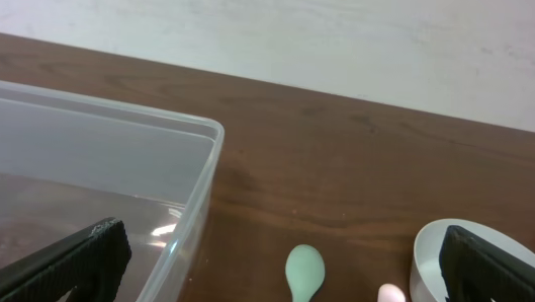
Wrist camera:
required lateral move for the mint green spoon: Right
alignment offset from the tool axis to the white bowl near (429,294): Right 0.11 m / down 0.13 m
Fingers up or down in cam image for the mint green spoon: Down
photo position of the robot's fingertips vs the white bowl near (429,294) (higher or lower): Higher
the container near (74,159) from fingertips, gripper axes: Left 0.20 m / down 0.08 m / forward 0.20 m
